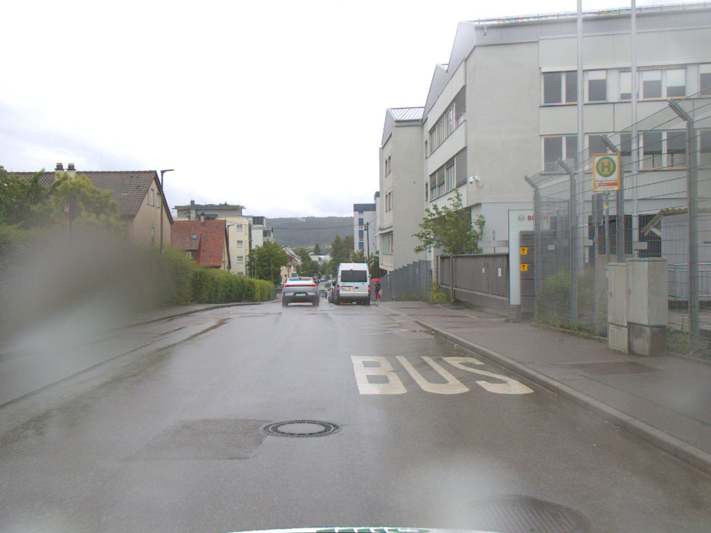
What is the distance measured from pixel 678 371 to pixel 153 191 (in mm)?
44875

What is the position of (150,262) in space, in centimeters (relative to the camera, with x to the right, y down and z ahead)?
(-879, -15, 3063)

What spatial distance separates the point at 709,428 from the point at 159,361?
324 inches

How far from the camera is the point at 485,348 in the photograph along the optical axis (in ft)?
43.8

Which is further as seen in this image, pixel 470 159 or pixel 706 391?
pixel 470 159

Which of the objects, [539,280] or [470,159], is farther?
[470,159]

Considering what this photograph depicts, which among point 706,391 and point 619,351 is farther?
point 619,351

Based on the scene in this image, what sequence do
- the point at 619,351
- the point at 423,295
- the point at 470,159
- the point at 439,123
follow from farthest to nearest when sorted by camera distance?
the point at 439,123
the point at 470,159
the point at 423,295
the point at 619,351

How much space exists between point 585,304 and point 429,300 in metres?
19.0

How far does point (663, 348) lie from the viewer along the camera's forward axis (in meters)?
10.9

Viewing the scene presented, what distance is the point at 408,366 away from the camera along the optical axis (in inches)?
460

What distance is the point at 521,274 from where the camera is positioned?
21.2 meters

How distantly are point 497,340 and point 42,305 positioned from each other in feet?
39.7

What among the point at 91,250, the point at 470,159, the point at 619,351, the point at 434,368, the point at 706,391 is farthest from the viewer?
the point at 470,159

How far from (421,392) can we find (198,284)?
1476 inches

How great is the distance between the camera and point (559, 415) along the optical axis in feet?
25.1

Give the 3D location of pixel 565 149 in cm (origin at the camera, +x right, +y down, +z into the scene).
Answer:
(1242, -660, 4271)

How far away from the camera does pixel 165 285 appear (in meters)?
32.9

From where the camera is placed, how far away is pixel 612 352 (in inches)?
468

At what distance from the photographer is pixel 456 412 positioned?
782cm

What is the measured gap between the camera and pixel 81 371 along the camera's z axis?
11085mm

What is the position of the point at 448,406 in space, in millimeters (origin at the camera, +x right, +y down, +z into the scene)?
(1054, 1511, 8154)

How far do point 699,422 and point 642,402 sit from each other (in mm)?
1090
